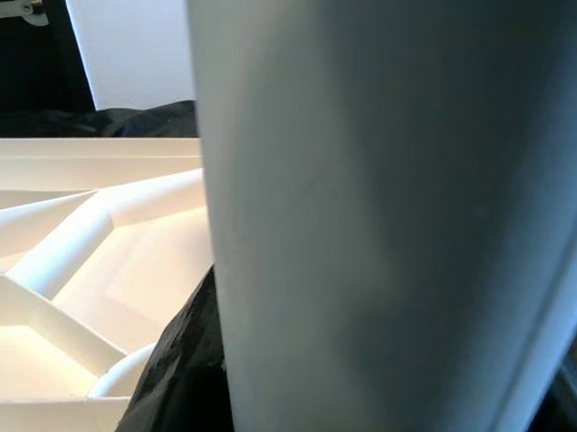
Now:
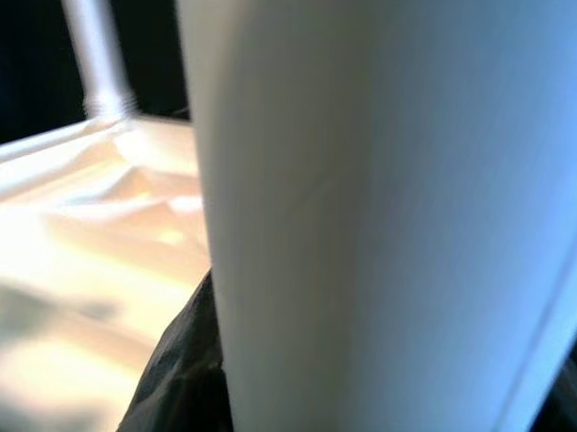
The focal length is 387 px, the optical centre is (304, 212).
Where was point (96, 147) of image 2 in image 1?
out of view
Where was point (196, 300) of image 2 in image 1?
on the gripper
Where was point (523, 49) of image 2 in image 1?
out of view
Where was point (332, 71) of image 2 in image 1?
out of view
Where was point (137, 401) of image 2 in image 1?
on the gripper
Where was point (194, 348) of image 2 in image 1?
on the gripper
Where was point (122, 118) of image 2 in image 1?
out of view
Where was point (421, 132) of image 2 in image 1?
out of view
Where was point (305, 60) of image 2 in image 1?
out of view
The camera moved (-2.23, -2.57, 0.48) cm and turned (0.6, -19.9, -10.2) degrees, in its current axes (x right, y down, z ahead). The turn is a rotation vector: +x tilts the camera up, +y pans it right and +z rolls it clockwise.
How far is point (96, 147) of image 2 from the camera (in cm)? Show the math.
In image 1: out of view, so can't triangulate
Depth ≈ 46.0 cm
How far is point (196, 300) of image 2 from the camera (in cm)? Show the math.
In image 1: it moves with the camera, so can't triangulate
Depth ≈ 7.1 cm
